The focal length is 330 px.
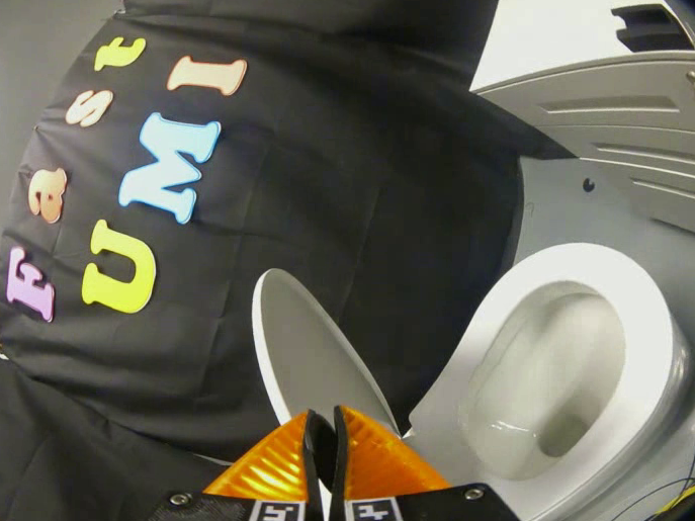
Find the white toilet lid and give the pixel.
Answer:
(306, 341)

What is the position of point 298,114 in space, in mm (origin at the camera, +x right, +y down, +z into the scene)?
(-147, -526, 941)

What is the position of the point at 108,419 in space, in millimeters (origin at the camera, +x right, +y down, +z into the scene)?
(-887, 671, 857)

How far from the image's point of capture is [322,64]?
92.0cm

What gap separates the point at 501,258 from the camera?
3.514 ft

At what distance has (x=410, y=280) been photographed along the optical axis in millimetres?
1021

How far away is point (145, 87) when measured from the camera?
0.852m

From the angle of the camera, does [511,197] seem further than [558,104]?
Yes

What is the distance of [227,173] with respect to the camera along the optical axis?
3.005 feet

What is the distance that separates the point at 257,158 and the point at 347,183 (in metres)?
0.286

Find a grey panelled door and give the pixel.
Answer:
(645,139)

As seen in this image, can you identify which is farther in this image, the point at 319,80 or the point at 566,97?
the point at 319,80

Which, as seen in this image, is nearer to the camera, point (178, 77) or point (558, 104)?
point (558, 104)

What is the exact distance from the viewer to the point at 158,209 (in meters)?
0.892

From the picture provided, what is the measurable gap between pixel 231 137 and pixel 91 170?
52.5 cm

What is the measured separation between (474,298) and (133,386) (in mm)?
1234

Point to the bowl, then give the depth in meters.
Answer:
(545, 381), 0.468 meters

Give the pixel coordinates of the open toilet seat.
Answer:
(652,311)

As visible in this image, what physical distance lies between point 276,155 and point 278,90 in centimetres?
27.0

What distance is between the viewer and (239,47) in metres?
0.878

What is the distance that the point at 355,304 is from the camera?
39.28 inches
